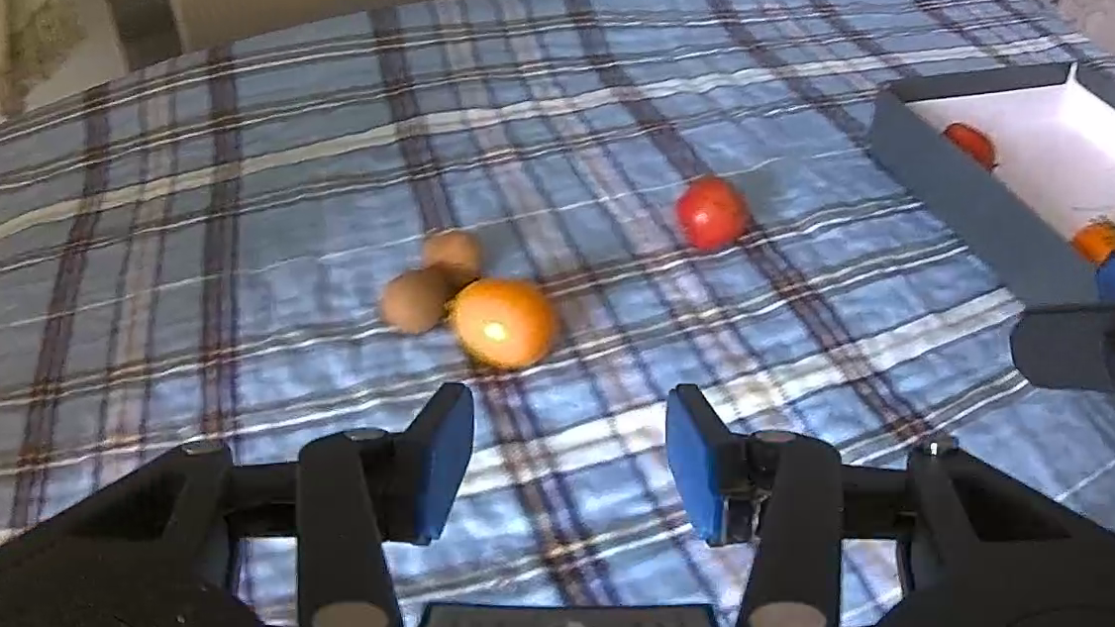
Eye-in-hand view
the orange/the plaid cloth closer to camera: The orange
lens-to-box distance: 0.298 meters
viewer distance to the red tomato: 0.306 meters
